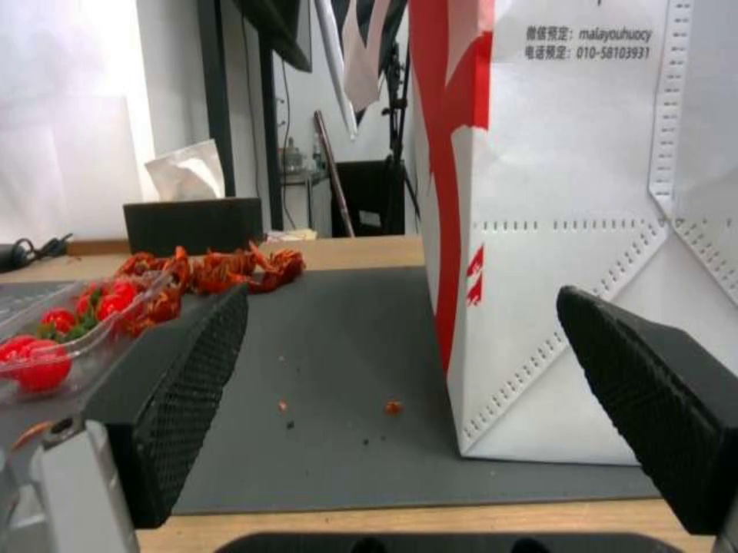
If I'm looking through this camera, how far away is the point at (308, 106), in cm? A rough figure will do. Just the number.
272
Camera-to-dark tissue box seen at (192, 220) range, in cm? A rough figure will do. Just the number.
68
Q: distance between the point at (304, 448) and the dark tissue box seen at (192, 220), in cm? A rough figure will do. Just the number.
55
